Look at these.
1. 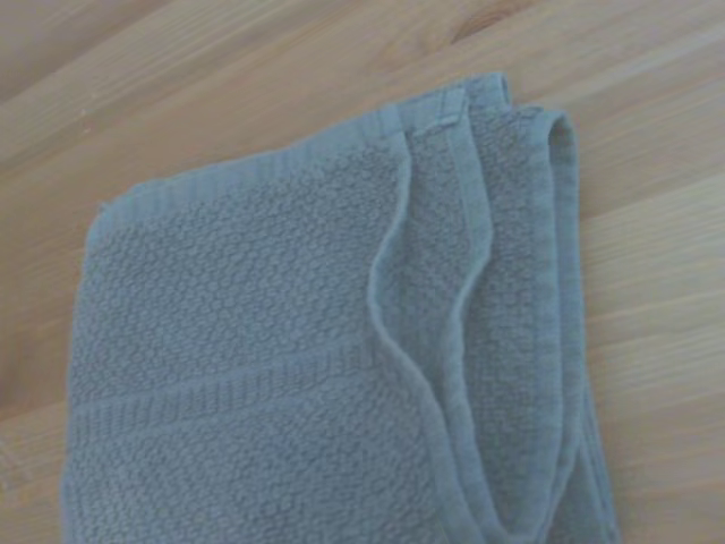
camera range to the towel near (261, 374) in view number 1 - 256 mm
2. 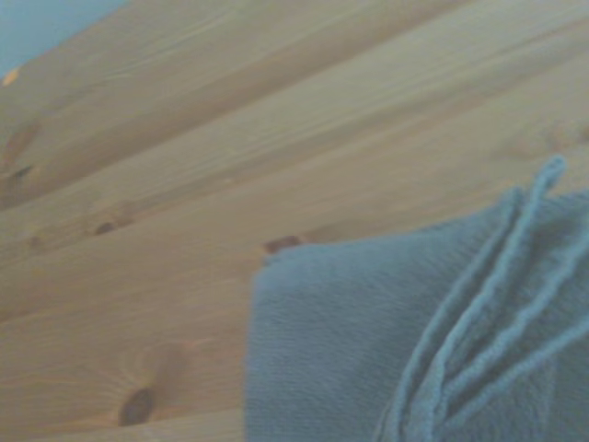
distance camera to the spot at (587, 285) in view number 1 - 234 mm
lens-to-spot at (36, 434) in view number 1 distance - 337 mm
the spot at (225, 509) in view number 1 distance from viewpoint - 247 mm
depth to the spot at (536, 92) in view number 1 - 259 mm
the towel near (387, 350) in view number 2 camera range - 242 mm
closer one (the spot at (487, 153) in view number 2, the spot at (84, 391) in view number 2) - the spot at (487, 153) in view number 2
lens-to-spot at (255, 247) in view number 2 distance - 336 mm
